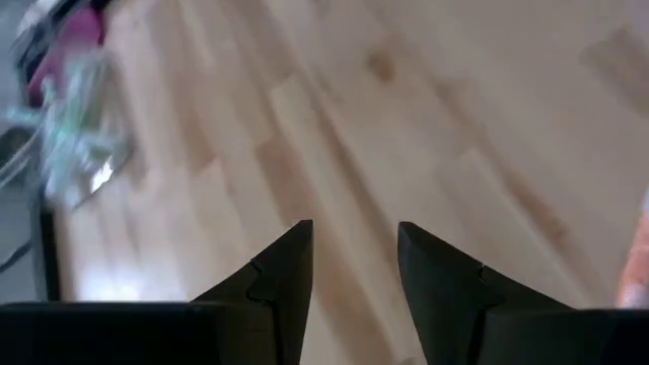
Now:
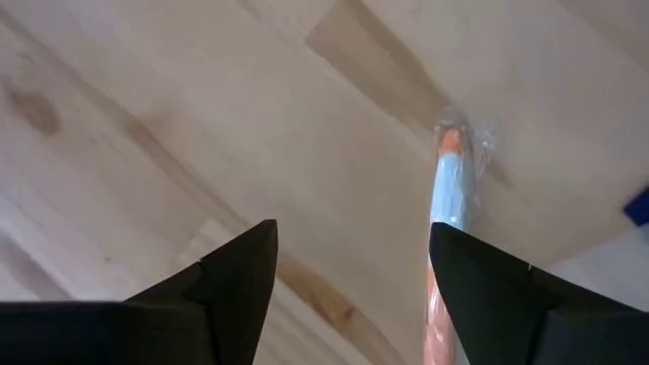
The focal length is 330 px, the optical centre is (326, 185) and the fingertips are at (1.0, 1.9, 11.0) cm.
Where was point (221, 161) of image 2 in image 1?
[494, 115]
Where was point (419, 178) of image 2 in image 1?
out of view
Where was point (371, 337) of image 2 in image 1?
[576, 254]
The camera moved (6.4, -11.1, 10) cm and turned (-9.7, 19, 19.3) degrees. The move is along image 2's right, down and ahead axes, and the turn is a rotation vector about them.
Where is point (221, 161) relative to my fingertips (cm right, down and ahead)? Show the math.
Match in image 1: (494, 115)
Lens distortion: small
Corrected for the turn = (494, 115) rotated by (9.7, -19, -19.3) degrees = (340, 31)
Shift in y = 31 - 161 = -130 px
Pixels from centre = 31 - 185 = -154 px
Depth = (focal length * move down - pixels from centre * move ahead) / shift = (330 * (-11.1) - (-154) * 10) / (-130) = (-3663 - (-1540)) / (-130) = -2123 / (-130) = 16.3 cm
Right of the camera = (x - centre x) * depth / focal length = (221 - 326) * 16.3 / 330 = -5.2 cm
Down from the camera = (y - centre y) * depth / focal length = (161 - 185) * 16.3 / 330 = -1.2 cm
From the fingertips = (right, down, depth) - fingertips = (-5.2, -1.2, 16.3) - (1.0, 1.9, 11.0) = (-6.2, -3.1, 5.3) cm
Between the fingers? no
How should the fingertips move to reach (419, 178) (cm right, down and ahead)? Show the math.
Match in image 1: out of view, so can't triangulate
Depth ~ 15.1 cm
Right of the camera = (x - centre x) * depth / focal length = (419 - 326) * 15.1 / 330 = 4.3 cm
Down from the camera = (y - centre y) * depth / focal length = (178 - 185) * 15.1 / 330 = -0.3 cm
From the fingertips = (right, down, depth) - fingertips = (4.3, -0.3, 15.1) - (1.0, 1.9, 11.0) = (3.3, -2.2, 4.1) cm
Between the fingers? no
